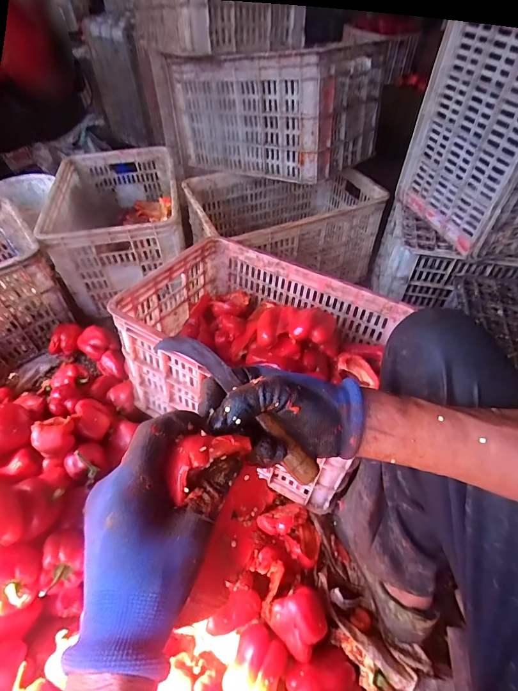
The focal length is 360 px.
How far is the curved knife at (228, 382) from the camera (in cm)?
31.8
